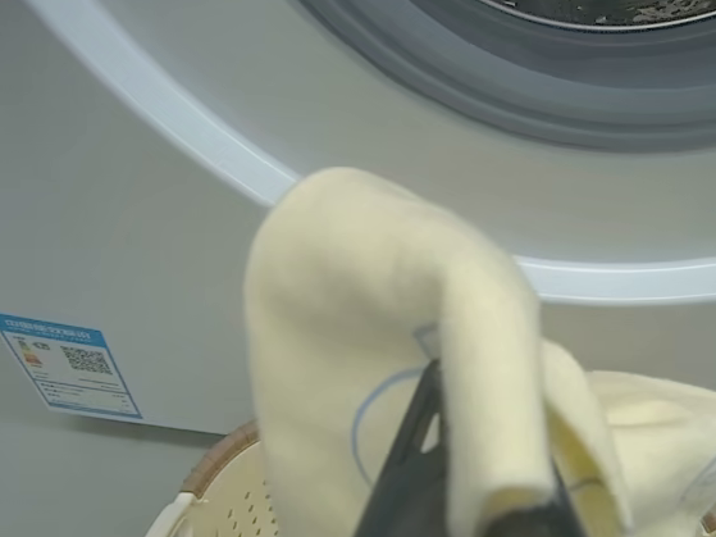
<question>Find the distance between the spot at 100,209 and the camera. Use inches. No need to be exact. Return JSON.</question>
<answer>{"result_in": 12}</answer>
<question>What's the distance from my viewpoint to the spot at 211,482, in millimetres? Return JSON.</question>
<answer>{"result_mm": 321}</answer>
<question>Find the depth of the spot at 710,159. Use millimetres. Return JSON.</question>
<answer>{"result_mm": 243}</answer>
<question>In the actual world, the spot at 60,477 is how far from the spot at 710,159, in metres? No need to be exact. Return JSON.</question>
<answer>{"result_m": 0.45}</answer>
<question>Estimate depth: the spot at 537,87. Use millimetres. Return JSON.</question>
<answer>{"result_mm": 238}</answer>
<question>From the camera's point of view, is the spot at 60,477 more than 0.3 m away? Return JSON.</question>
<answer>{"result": true}</answer>
